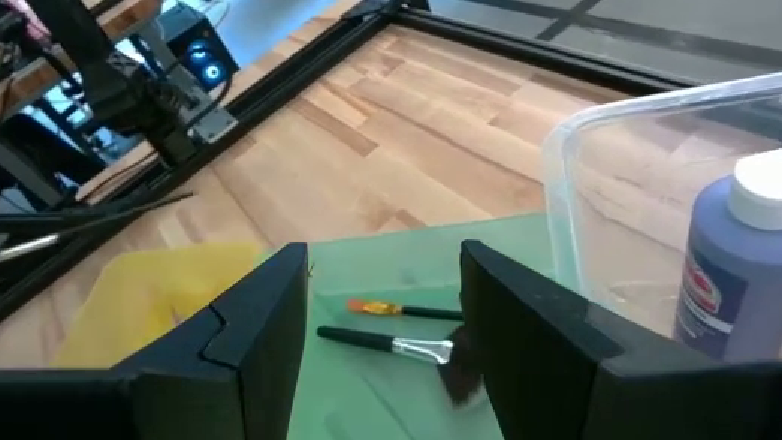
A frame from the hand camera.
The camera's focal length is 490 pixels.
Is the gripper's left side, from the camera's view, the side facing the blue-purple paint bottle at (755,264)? no
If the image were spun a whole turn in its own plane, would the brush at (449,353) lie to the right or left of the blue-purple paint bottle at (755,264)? left
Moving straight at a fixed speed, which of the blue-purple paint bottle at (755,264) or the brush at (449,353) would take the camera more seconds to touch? the brush
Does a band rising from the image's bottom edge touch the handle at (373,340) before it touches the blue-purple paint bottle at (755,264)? yes
